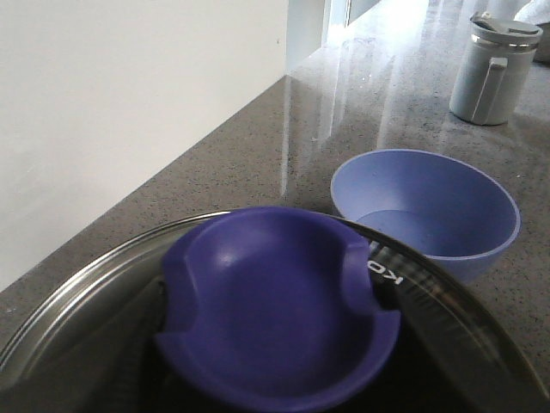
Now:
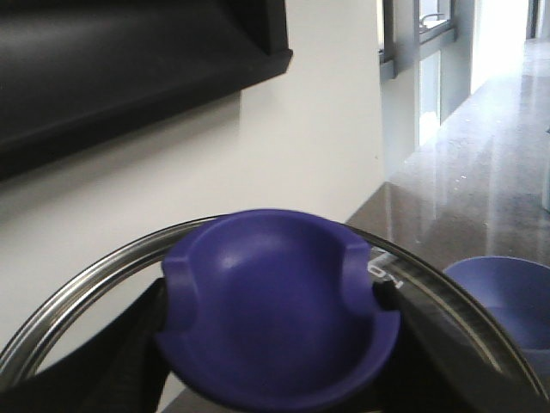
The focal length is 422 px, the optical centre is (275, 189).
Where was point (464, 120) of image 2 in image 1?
[374, 21]
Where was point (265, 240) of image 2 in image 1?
moved
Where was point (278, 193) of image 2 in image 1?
[135, 53]
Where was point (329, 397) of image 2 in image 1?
on the gripper
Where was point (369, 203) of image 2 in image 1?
[264, 96]
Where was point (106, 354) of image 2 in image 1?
on the gripper
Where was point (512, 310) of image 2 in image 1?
[413, 213]
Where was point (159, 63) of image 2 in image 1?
out of view
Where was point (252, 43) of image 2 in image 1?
out of view
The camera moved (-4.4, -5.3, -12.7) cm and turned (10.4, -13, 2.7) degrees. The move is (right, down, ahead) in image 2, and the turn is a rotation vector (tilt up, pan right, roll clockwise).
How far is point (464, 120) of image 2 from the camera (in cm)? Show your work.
Match in image 1: (374, 21)
Lens distortion: small
Corrected for the turn = (374, 21) rotated by (-10.4, 13, -2.7) degrees = (467, 89)
Parallax in y = 89 − 120 = -31 px
Pixels from centre = 89 − 189 = -100 px
Depth = (focal length × move down − pixels from centre × move ahead) ÷ parallax = (422 × (-5.3) − (-100) × (-12.7)) ÷ (-31) = (-2236.6 − 1270) ÷ (-31) = -3506.6 ÷ (-31) = 113.1 cm
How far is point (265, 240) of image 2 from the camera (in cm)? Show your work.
Match in image 1: it moved, so can't triangulate
Depth by eye ≈ 11.8 cm
